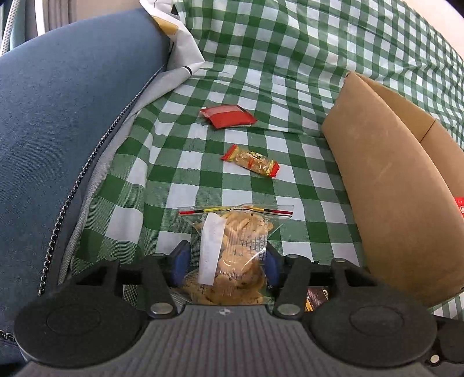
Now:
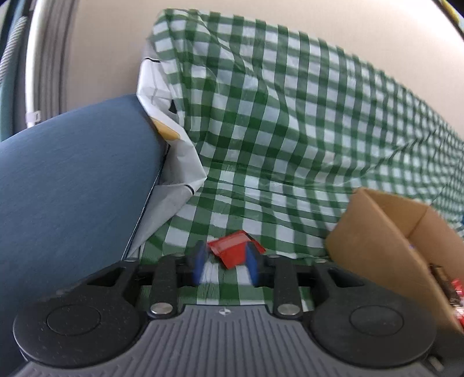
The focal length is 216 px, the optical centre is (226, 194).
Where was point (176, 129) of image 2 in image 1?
[175, 22]
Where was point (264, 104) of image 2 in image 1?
[262, 5]
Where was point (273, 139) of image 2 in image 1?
[273, 35]
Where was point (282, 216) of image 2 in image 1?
[280, 100]
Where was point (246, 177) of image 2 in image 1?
[249, 70]
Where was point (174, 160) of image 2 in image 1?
[175, 51]
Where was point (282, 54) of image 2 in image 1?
out of view
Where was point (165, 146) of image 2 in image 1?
[168, 42]
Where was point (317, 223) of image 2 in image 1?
[316, 112]
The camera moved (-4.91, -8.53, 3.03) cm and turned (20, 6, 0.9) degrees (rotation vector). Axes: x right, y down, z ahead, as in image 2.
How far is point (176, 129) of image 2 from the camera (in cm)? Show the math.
Match in image 1: (175, 22)
Lens distortion: too large to triangulate
Depth ≈ 33.6 cm
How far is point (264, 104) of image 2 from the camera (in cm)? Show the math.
Match in image 1: (262, 5)
Lens distortion: too large to triangulate
Depth ≈ 43.3 cm
